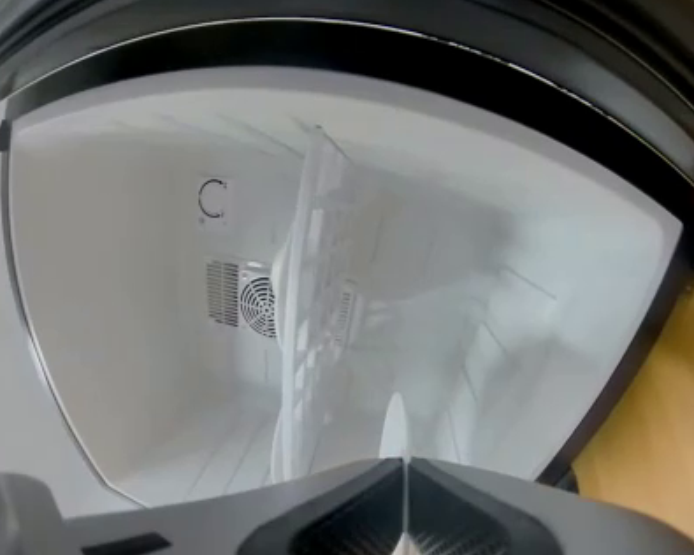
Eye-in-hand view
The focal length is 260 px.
Need depth of pixel column 174, row 415 from the camera. (in millimeters) 315 mm.
what depth is pixel column 543, row 511 at
(in millimeters) 40 mm.
Find out if pixel column 390, row 357 is farther than 600 mm from the camera
True or false? False.
Figure out whether pixel column 187, row 380 or pixel column 607, row 366 is nearer the camera. Pixel column 607, row 366.
How much distance separates the camera from pixel column 578, row 438 in millimeters? 109 mm.
Quick one: depth of pixel column 498, row 273 in millimeters? 272 mm.
Roughly how far is pixel column 607, row 366 from pixel column 187, row 380 in the actual scene in millimeters? 466 mm.
